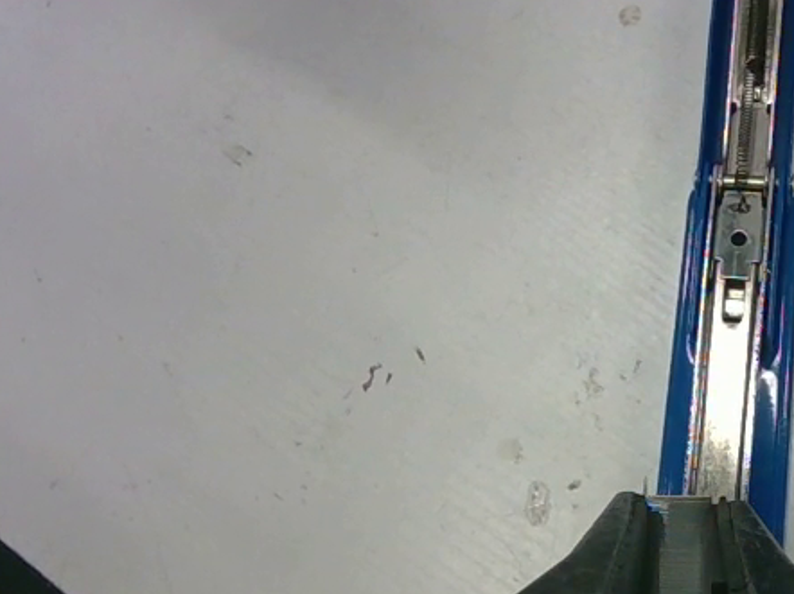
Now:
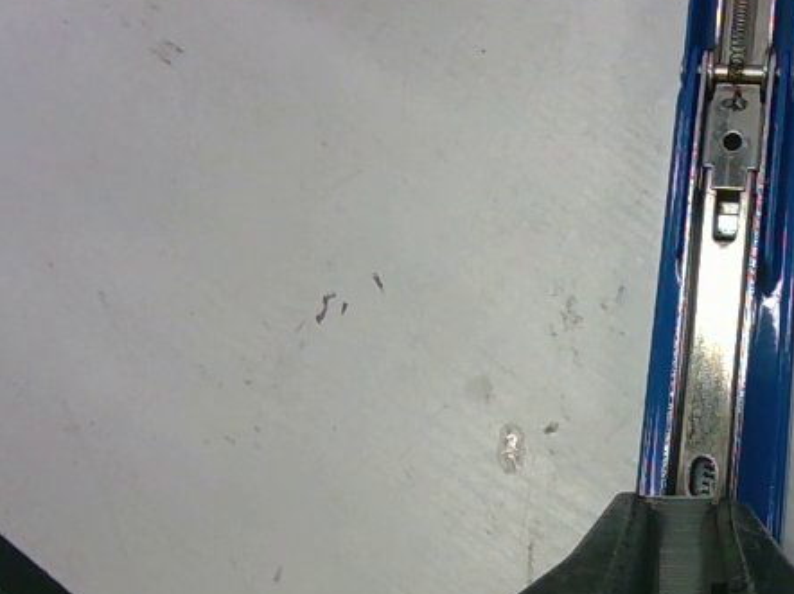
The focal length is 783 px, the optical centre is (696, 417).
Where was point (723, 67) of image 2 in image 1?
[730, 177]
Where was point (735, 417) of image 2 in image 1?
[742, 473]
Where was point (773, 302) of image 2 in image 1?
[771, 374]
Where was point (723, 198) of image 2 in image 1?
[730, 286]
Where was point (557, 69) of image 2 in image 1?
[583, 174]
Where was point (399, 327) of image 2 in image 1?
[438, 395]
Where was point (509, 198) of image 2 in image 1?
[539, 283]
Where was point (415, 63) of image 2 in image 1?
[459, 167]
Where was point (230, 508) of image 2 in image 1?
[276, 559]
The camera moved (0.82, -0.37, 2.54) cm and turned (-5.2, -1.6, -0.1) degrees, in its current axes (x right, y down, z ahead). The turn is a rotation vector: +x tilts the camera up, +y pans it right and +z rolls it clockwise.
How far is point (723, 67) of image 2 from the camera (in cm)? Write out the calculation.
In image 1: (730, 177)
Lens distortion: small
Without the rotation = (730, 177) rotated by (5.2, 1.6, 0.1) degrees = (754, 96)
Parallax in x = 754 - 723 = 31 px
Pixels from centre = 754 - 696 = 58 px
Depth = (focal length * move right - pixels from centre * move ahead) / parallax = (783 * 0.82 - 58 * 2.54) / 31 = (642.06 - 147.32) / 31 = 494.74 / 31 = 16.0 cm
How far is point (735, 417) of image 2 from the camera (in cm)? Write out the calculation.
In image 1: (742, 473)
Lens distortion: small
Without the rotation = (742, 473) rotated by (5.2, 1.6, 0.1) degrees = (764, 402)
Parallax in x = 764 - 735 = 29 px
Pixels from centre = 764 - 696 = 68 px
Depth = (focal length * move right - pixels from centre * move ahead) / parallax = (783 * 0.82 - 68 * 2.54) / 29 = (642.06 - 172.72) / 29 = 469.34 / 29 = 16.2 cm
